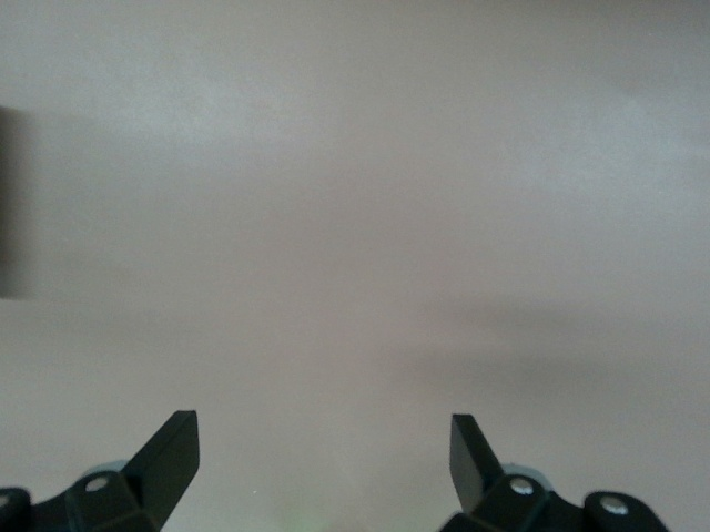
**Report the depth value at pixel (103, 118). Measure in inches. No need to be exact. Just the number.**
21

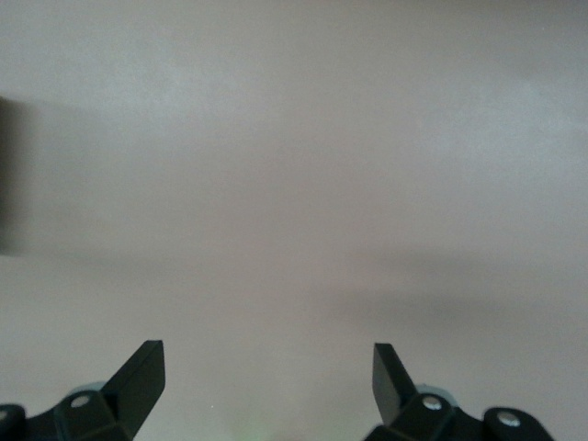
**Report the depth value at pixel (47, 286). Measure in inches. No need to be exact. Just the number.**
23

